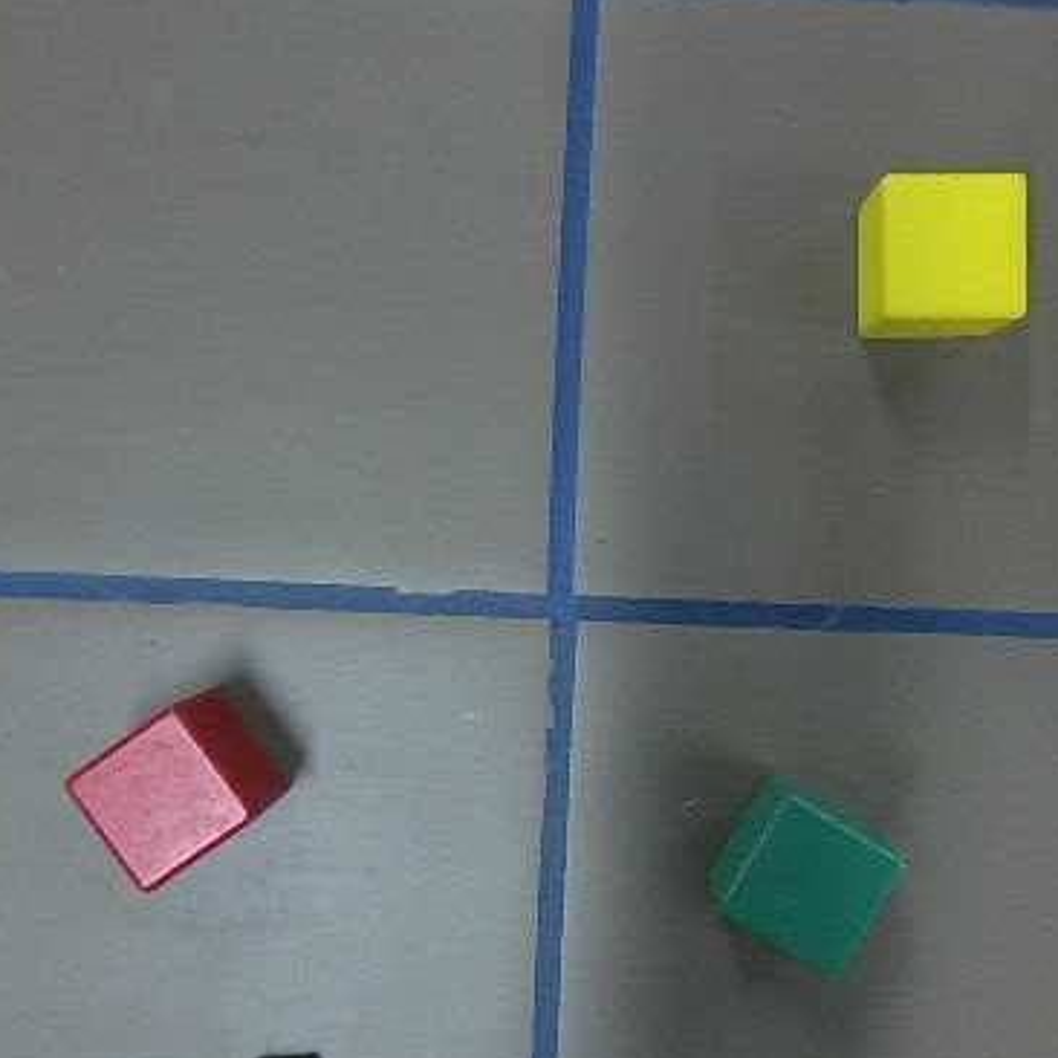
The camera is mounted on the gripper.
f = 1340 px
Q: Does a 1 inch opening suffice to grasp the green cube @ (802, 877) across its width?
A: No
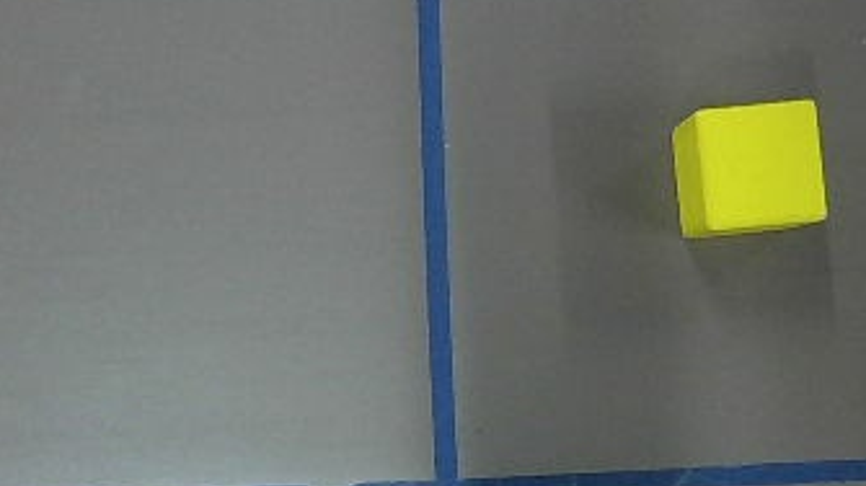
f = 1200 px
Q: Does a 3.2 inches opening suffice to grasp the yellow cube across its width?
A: Yes
